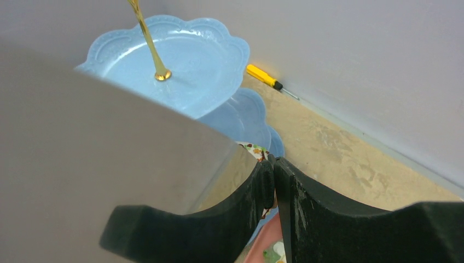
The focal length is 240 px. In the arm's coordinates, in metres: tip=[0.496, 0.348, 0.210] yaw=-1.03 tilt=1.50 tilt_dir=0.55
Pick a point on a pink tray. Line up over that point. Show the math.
Pink tray: pixel (270, 235)
Going straight down, the gripper lands at: (247, 234)
Gap right in the image: about 0.029 m
Gap up in the image: about -0.004 m
Image right, in the arm's axes = (cos(yaw), sin(yaw)) = (cos(-1.03), sin(-1.03)) = (0.515, -0.857)
Image up, in the arm's axes = (-sin(yaw), cos(yaw)) = (0.857, 0.515)
Move = gap right * image right + gap up * image up = 0.029 * (0.515, -0.857) + (-0.004) * (0.857, 0.515) = (0.012, -0.027) m
Target = tip + move = (0.496, 0.348) + (0.012, -0.027) = (0.508, 0.321) m
Distance to move = sqrt(0.012^2 + (-0.027)^2) = 0.030 m
Lined up before the move (within 0.02 m)? 0.030 >= 0.02, so no
